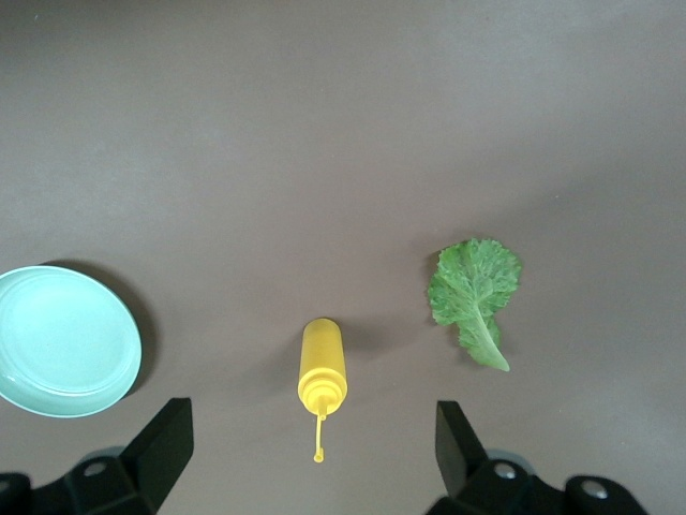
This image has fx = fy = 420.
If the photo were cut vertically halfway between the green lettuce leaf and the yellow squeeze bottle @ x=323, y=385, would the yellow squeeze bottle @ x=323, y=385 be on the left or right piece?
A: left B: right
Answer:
A
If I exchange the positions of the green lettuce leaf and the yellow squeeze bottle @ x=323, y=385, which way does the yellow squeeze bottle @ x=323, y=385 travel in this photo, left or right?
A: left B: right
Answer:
B
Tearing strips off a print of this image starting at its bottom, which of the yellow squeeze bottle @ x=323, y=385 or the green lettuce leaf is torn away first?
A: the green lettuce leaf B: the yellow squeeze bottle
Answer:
B
